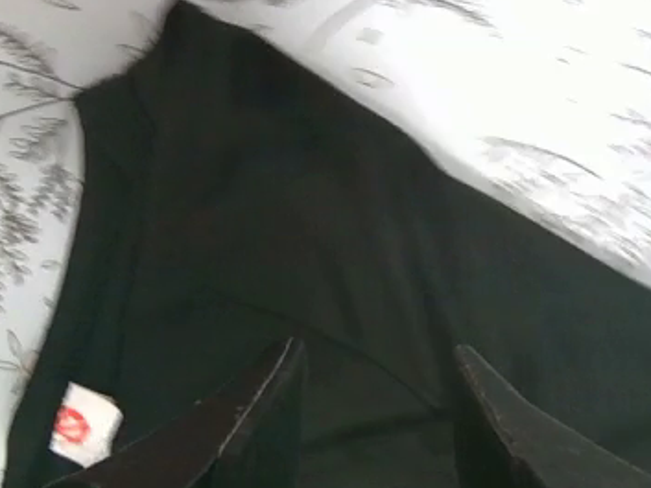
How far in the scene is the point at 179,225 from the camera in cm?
21.2

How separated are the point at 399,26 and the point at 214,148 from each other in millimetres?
60

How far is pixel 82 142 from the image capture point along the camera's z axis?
20.6 cm

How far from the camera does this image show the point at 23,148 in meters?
0.206

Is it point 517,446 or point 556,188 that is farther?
point 556,188

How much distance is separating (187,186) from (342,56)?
0.185ft

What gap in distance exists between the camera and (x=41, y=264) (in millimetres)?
219

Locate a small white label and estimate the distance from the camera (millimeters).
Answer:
[82, 422], 235 millimeters

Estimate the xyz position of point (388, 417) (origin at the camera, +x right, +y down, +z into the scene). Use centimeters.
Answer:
(2.1, 5.7, 23.4)

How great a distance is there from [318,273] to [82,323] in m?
0.073

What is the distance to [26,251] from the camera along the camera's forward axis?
0.218m

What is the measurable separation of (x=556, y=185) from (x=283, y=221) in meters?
0.081

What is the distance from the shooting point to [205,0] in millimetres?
193

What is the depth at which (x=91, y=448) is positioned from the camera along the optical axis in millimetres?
233

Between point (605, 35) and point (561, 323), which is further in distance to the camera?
point (561, 323)

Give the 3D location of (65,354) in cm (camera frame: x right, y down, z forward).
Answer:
(-8.0, 3.4, 22.8)

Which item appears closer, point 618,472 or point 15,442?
point 618,472

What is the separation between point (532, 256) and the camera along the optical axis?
0.721 feet
